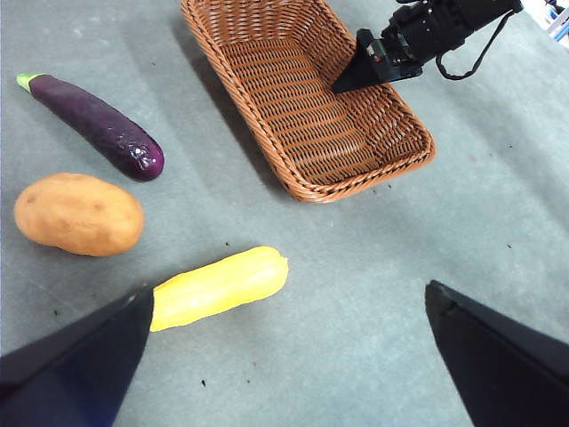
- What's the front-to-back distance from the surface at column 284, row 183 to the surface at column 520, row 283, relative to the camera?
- 7.9 cm
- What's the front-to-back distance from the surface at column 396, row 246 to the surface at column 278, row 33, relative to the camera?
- 10.5 cm
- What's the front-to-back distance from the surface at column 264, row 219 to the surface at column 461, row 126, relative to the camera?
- 18.3 cm
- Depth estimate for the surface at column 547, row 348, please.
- 8.8 cm
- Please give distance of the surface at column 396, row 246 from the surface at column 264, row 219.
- 15.2 cm
